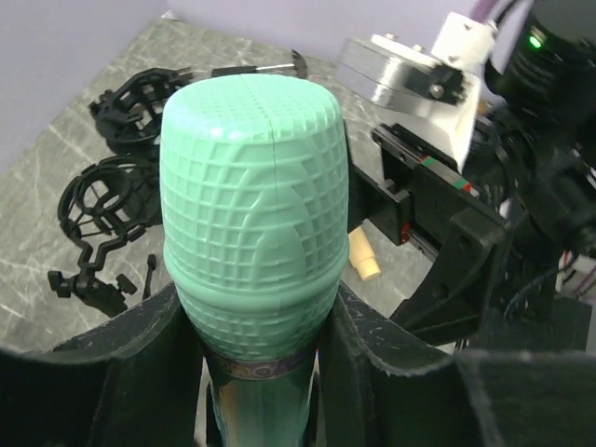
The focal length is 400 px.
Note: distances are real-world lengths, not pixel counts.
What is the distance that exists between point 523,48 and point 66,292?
0.351 metres

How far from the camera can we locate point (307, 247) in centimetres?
8.0

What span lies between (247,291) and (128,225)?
294mm

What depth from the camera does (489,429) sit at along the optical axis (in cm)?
3.1

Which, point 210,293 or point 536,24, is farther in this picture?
point 536,24

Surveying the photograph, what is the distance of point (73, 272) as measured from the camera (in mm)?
524

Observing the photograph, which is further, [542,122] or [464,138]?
[542,122]

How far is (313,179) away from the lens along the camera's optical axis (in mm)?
73

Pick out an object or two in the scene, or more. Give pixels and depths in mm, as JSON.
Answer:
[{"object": "mic", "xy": [254, 206], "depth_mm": 71}]

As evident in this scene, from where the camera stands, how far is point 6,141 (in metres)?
0.604

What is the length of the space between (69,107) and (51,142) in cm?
8.1

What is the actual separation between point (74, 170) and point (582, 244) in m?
0.670

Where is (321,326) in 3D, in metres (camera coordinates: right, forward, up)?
(0.006, 0.098, -0.025)

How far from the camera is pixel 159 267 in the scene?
52.5 cm

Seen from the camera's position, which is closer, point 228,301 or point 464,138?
point 228,301

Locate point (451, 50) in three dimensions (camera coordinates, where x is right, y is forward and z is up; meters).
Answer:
(0.066, 0.176, 0.075)

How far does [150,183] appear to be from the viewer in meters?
0.359

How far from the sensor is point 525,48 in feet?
0.668
